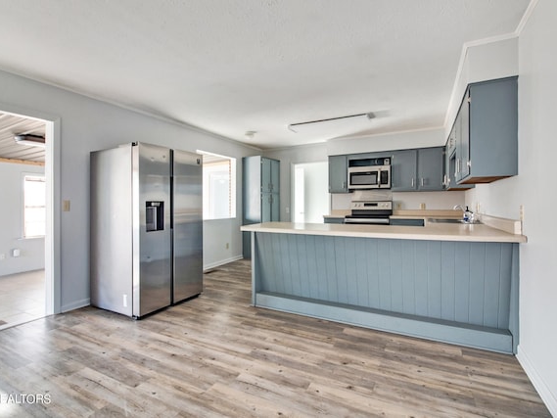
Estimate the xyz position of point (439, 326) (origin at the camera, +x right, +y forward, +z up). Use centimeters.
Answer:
(137, 245, -100)

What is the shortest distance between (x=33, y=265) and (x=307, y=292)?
5511 millimetres

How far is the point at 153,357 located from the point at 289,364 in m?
1.07

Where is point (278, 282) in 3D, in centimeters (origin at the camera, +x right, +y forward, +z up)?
(0, 332, -85)

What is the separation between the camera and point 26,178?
5.44 meters

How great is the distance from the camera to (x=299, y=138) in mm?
5718

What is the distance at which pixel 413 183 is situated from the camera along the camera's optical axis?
5.07m

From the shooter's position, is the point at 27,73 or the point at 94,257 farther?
the point at 94,257

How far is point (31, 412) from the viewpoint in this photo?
1.65 m

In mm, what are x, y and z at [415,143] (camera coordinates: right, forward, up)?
(2478, 5212, 1188)

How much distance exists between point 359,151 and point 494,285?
376 cm

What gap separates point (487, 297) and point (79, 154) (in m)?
4.29

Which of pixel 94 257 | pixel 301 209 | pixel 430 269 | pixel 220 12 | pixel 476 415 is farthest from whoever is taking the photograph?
pixel 301 209

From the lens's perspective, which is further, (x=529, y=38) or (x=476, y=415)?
(x=529, y=38)

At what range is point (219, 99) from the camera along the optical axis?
3548mm

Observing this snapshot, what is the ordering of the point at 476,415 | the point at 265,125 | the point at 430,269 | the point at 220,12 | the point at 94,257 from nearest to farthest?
1. the point at 476,415
2. the point at 220,12
3. the point at 430,269
4. the point at 94,257
5. the point at 265,125

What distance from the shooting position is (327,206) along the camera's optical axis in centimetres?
669

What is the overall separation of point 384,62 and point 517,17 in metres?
0.95

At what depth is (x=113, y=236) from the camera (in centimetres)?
317

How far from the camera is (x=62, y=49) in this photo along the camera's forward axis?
7.72ft

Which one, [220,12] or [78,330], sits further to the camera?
[78,330]

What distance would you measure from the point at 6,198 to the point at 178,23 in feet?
17.4

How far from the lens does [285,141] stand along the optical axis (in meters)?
5.97
